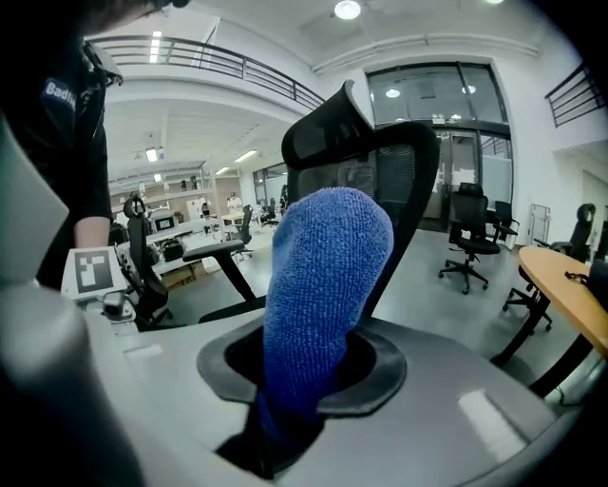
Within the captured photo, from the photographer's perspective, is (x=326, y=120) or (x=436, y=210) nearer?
(x=326, y=120)

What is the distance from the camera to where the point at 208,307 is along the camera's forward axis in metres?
1.213

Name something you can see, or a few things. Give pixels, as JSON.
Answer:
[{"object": "cloth", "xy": [327, 277]}]

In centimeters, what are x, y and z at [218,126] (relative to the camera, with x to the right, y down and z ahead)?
(-179.9, -234.8, 228.8)

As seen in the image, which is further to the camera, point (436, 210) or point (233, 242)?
point (436, 210)

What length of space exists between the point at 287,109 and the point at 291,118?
0.182m

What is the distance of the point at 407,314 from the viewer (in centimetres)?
101.6

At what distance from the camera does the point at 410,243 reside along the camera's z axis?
2363mm

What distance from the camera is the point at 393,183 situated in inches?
8.15

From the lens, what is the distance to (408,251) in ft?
6.824

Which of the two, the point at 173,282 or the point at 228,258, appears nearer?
the point at 228,258

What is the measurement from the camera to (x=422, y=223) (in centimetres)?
302.1

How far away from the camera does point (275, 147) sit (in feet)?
14.517

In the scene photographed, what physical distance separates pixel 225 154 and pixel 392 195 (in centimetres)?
538.4

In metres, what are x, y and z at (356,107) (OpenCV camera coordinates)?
(0.095, -0.234, 0.197)

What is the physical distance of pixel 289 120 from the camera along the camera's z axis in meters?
2.306

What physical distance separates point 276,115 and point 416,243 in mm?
3472

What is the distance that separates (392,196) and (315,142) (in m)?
0.257
